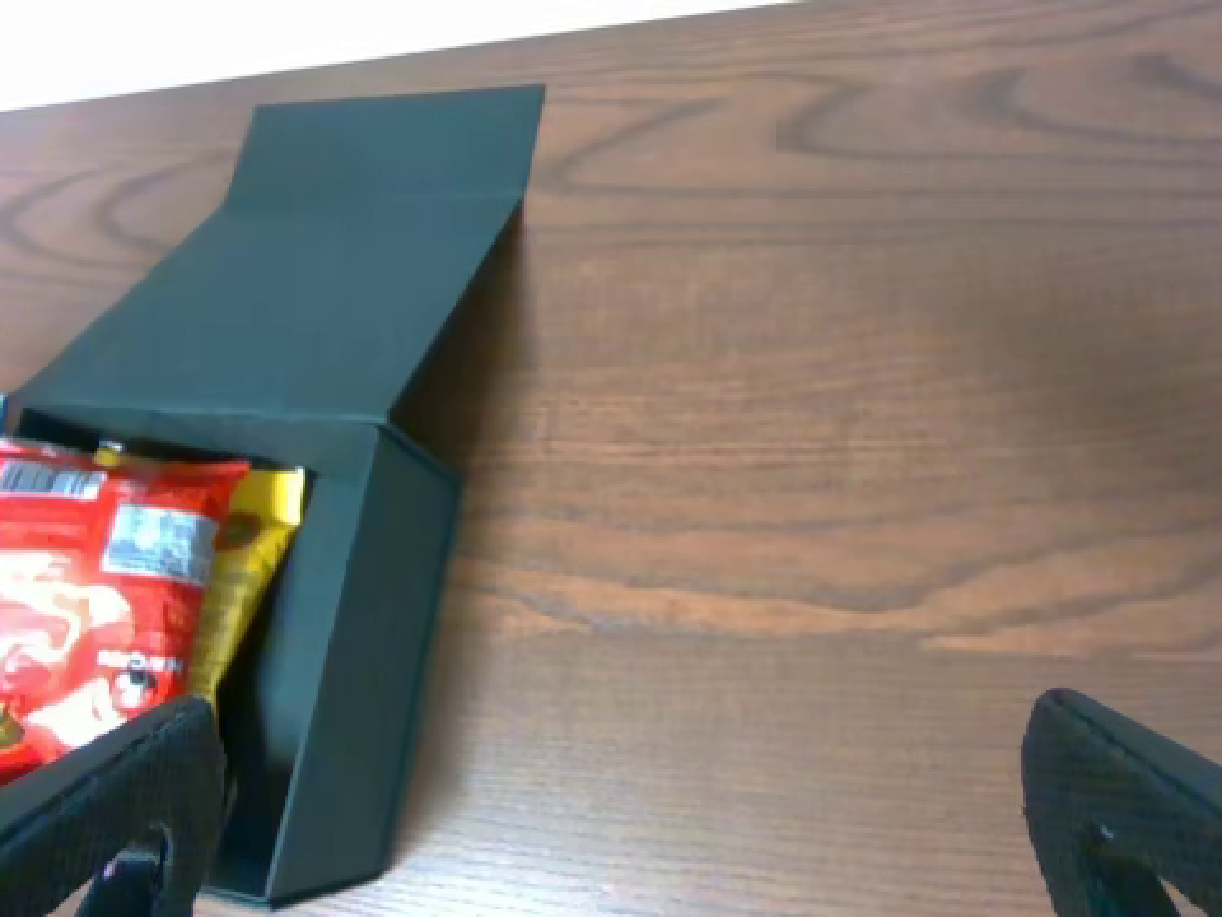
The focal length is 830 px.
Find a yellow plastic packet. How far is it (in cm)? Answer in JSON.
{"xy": [266, 508], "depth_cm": 40.7}
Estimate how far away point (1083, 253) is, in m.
0.37
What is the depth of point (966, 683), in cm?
32.4
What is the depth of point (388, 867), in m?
0.35
